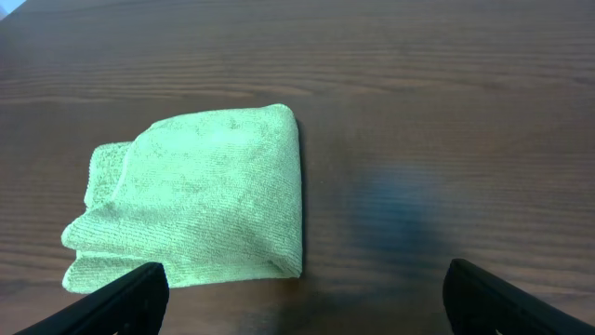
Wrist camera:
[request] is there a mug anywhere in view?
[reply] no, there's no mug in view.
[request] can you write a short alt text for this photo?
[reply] a folded pale green cloth lies on a dark wooden surface in front of a black gripper.
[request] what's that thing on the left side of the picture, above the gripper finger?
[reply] a folded pale green cloth
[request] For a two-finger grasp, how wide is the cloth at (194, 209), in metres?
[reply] About 0.155 m across.
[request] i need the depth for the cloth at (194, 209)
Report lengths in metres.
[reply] 0.189 m.
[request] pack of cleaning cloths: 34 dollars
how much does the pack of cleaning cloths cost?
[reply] 34 dollars
